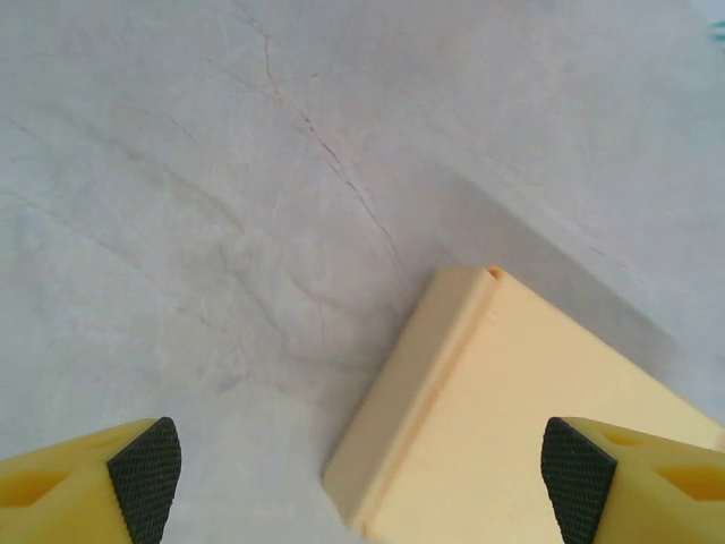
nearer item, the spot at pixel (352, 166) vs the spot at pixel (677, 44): the spot at pixel (352, 166)
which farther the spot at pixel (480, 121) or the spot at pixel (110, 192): the spot at pixel (480, 121)
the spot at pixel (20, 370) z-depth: 6.0 in
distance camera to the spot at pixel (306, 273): 7.1 in
